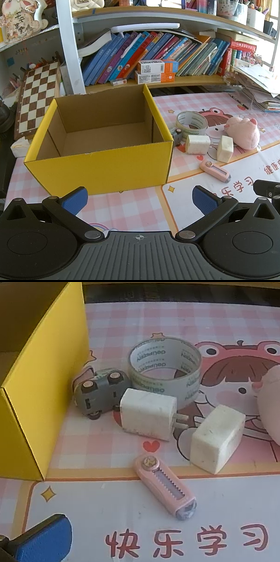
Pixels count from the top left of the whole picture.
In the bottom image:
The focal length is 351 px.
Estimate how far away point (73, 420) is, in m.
0.368
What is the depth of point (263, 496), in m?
0.316
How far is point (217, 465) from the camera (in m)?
0.319
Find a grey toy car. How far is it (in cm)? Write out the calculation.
Pixel: (100, 393)
Edges: (75, 405), (129, 378)
Apparent size = √((129 − 75)² + (405 − 378)²) = 60 px
Real size ≈ 6.3 cm
Distance from the camera = focal length × real size ÷ apparent size = 351 × 6.3 ÷ 60 = 36.9 cm
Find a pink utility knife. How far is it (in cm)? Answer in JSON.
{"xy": [166, 486], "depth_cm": 30.3}
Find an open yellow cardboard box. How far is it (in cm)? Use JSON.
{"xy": [26, 385], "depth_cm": 26.4}
